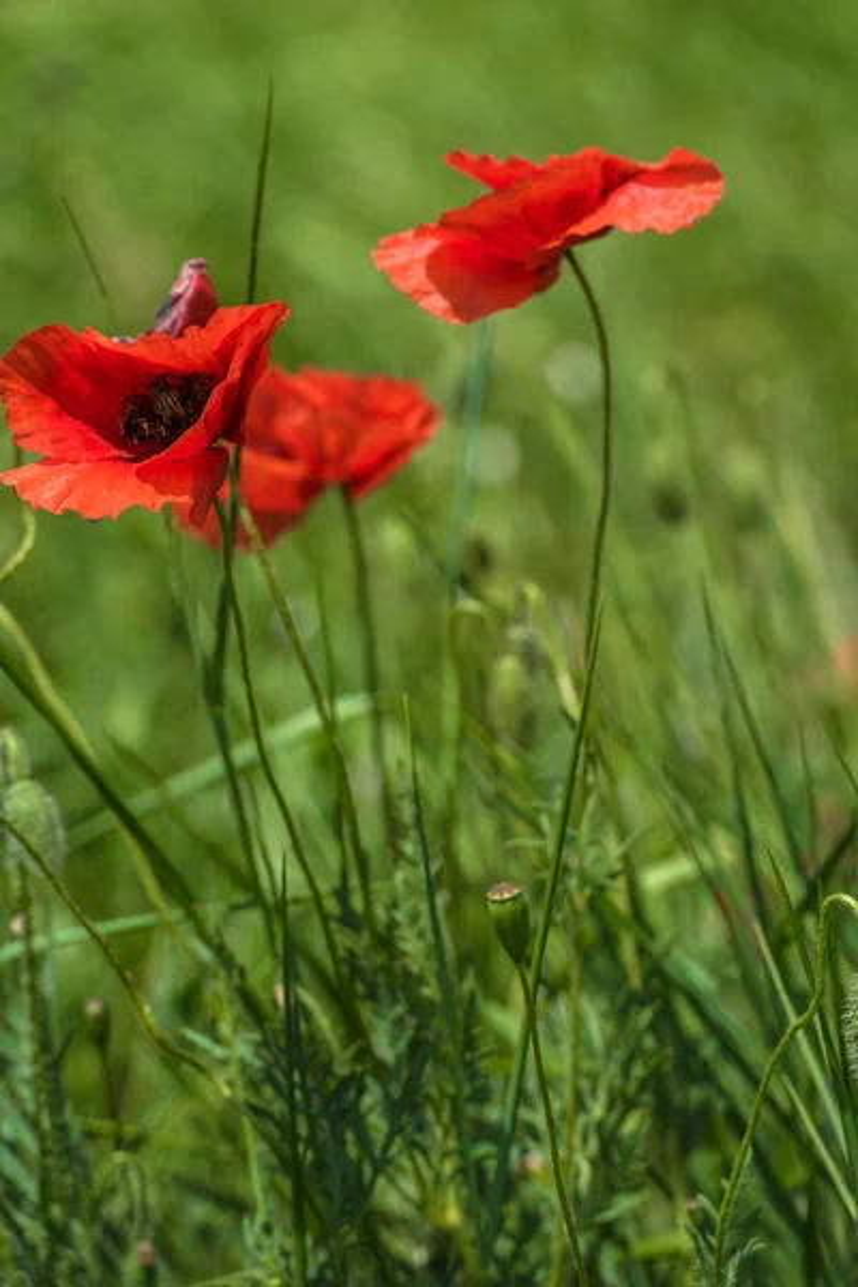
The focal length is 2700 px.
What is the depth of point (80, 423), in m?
0.550
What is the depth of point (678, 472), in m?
0.779
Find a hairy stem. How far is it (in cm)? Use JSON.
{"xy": [605, 445], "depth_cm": 55.6}
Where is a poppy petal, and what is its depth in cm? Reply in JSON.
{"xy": [457, 273], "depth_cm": 57.1}
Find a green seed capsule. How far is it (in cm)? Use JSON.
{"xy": [511, 919], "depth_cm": 49.8}
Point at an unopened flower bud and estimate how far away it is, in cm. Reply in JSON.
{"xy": [513, 702], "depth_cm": 64.6}
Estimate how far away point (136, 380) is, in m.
0.557
